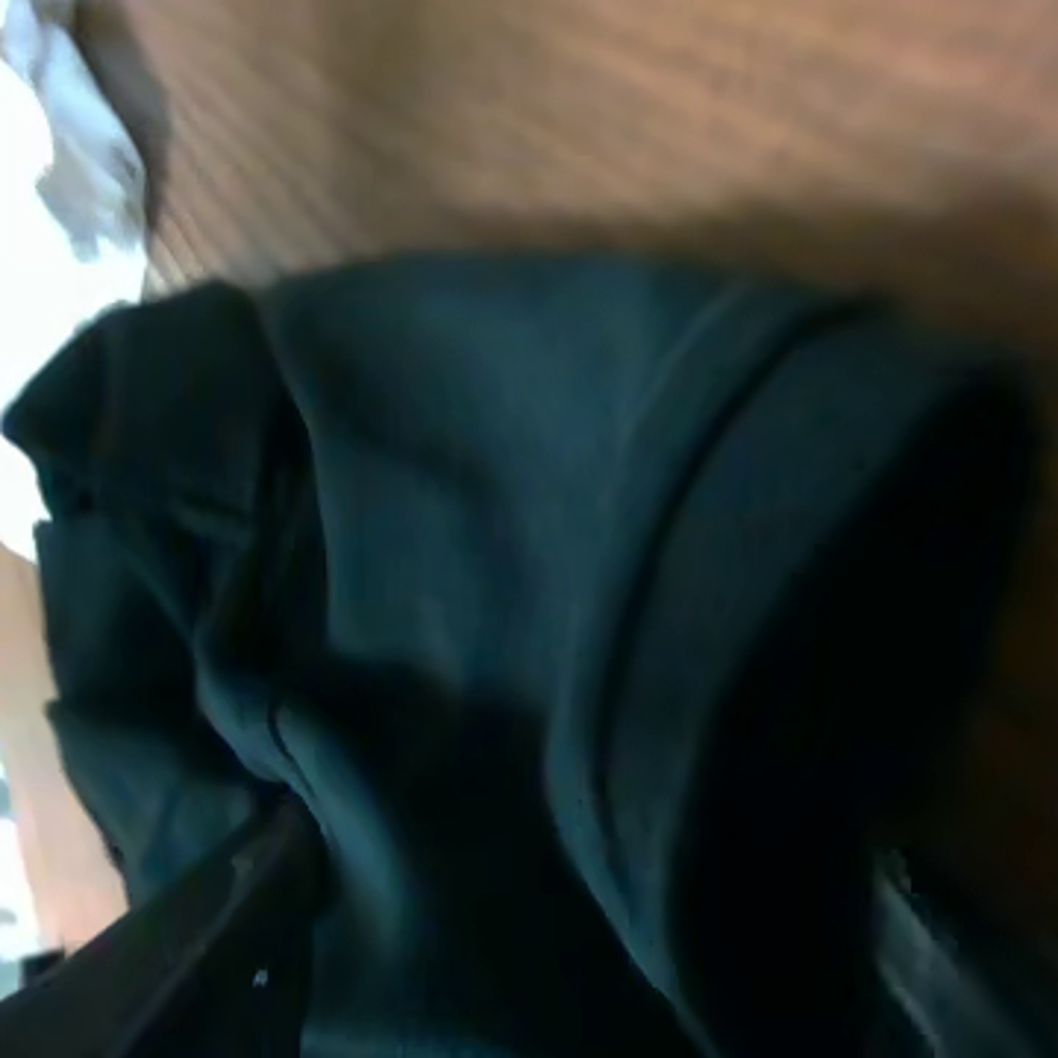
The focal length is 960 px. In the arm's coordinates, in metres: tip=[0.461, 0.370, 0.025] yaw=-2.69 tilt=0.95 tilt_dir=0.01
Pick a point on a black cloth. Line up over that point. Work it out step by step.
Black cloth: pixel (527, 539)
Going straight down, the gripper lands at: (576, 872)
Offset right in the picture ≈ -0.035 m
Offset up in the picture ≈ 0.030 m
Picture right, in the arm's axes = (cos(yaw), sin(yaw)) = (cos(-2.69), sin(-2.69)) = (-0.900, -0.436)
Picture up, in the arm's axes = (-sin(yaw), cos(yaw)) = (0.436, -0.900)
Move = offset right × picture right + offset up × picture up = -0.035 × (-0.900, -0.436) + 0.030 × (0.436, -0.900) = (0.045, -0.012) m
Goal = tip + move = (0.461, 0.370) + (0.045, -0.012) = (0.506, 0.358) m
Length of the move = √(0.045² + (-0.012)²) = 0.047 m
Lined up before the move (within 0.02 m)? 0.047 ≥ 0.02, so no
